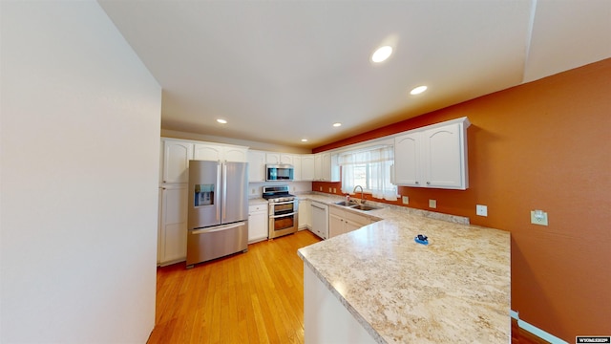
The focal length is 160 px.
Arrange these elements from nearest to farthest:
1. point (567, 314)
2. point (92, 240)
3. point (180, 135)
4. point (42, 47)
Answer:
point (42, 47) < point (92, 240) < point (567, 314) < point (180, 135)

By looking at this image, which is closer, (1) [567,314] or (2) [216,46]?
(2) [216,46]

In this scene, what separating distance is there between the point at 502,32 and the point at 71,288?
107 inches

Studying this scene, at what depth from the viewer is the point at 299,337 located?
55.8 inches

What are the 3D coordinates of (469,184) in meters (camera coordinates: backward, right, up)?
(-1.85, 1.90, -0.15)

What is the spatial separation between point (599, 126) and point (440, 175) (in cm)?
99

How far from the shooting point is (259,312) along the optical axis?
1668mm

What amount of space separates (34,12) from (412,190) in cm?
324

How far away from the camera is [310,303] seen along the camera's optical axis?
110 cm

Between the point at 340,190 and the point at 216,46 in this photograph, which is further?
the point at 340,190

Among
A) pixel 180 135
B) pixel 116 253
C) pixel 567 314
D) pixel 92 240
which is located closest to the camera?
pixel 92 240

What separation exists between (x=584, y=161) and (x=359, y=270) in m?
2.02

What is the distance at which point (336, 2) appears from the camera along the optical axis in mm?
817

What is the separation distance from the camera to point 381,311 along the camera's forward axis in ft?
2.10

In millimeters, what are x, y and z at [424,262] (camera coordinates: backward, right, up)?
(-1026, 767, -583)

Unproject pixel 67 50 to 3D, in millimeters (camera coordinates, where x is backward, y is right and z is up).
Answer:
(-689, -1032, 528)

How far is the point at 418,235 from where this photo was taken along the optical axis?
4.73ft

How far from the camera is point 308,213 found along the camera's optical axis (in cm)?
383

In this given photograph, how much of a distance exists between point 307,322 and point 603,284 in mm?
2205

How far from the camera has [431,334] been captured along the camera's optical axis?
1.82 ft

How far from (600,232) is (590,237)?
2.3 inches

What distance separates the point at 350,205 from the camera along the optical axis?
3.03 meters

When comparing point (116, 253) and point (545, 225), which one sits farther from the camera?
point (545, 225)
